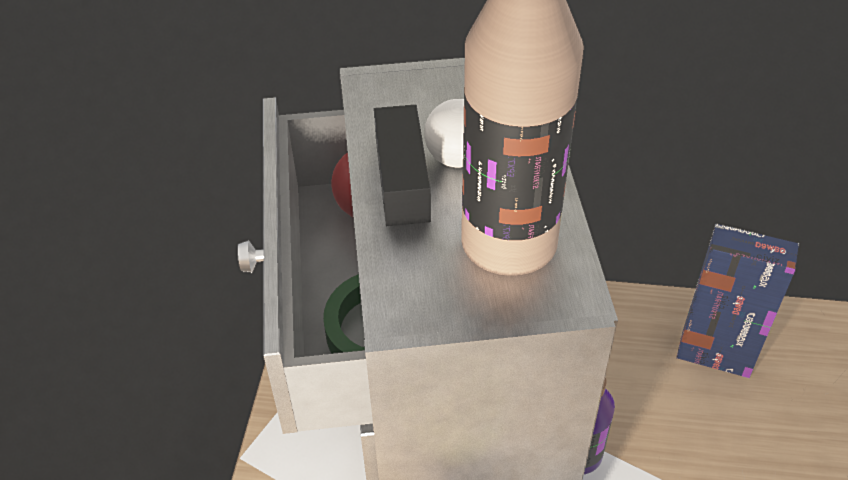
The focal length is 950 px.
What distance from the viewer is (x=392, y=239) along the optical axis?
29.55 inches

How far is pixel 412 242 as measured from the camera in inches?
29.45

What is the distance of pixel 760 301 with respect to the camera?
102.3cm

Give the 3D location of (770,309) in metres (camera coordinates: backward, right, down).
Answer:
(-1.026, 0.375, 0.075)

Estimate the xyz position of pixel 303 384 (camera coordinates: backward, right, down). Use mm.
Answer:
(-731, -93, 111)

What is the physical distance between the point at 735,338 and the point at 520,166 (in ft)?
1.809

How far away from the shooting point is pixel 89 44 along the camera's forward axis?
2.743 metres

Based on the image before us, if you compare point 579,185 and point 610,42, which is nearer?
point 579,185

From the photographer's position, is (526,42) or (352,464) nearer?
(526,42)

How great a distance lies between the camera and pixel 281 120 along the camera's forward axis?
0.902 m

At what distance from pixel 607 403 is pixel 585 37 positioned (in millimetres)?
1931

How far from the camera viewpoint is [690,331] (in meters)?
1.097

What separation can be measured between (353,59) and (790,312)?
1.736m

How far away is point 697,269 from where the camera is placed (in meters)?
2.137

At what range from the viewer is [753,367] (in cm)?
110.4

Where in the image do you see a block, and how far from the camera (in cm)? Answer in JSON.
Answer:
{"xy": [402, 165], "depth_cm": 75.1}

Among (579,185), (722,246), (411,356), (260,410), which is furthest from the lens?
(579,185)

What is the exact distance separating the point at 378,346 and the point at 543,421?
17.7 cm
